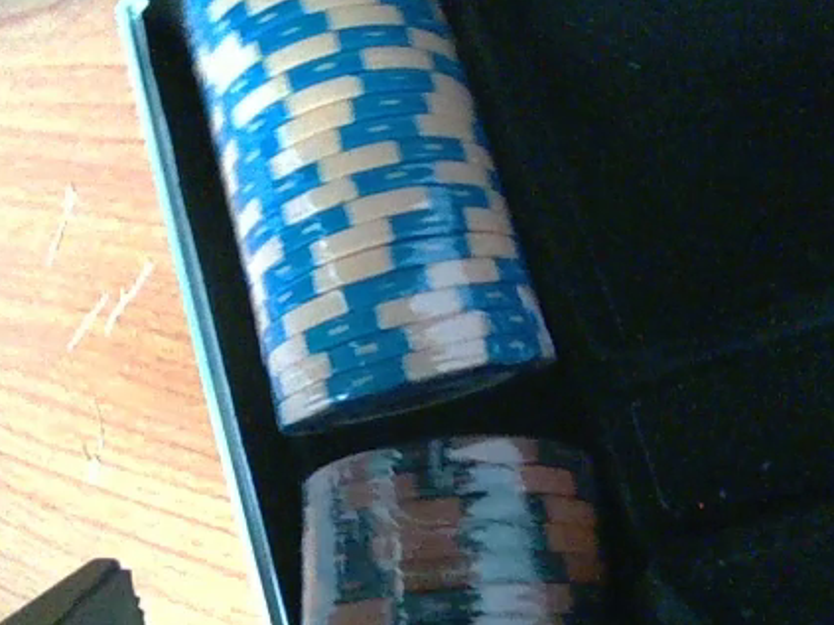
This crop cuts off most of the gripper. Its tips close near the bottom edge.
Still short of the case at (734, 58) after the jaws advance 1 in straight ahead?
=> Yes
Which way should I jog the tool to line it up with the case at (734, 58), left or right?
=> The answer is right.
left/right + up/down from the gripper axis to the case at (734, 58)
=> You'd move 1.9 in right and 2.3 in up.
